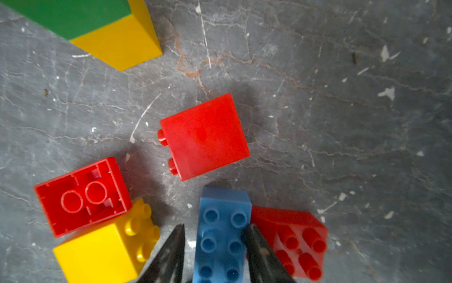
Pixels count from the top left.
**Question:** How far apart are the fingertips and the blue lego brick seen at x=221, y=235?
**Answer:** 0.1 inches

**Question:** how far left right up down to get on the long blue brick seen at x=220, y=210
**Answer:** 0.0 inches right; 0.5 inches up

